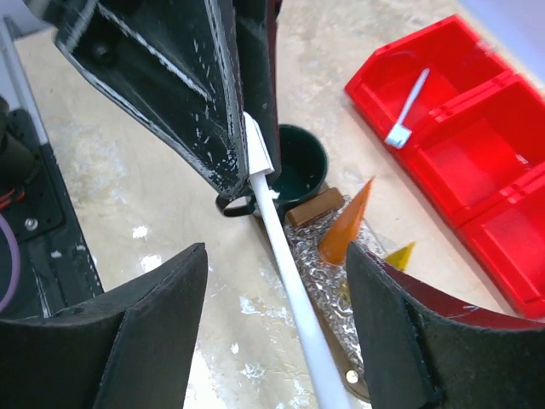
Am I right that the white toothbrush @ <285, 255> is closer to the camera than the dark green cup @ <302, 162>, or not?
yep
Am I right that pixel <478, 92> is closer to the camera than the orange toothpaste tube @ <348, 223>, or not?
nope
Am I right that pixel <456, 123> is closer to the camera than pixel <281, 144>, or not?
nope
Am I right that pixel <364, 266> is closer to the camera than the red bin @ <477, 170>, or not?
yep
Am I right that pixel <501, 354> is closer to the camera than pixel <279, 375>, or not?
yep
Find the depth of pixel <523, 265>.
roughly 41.3 cm
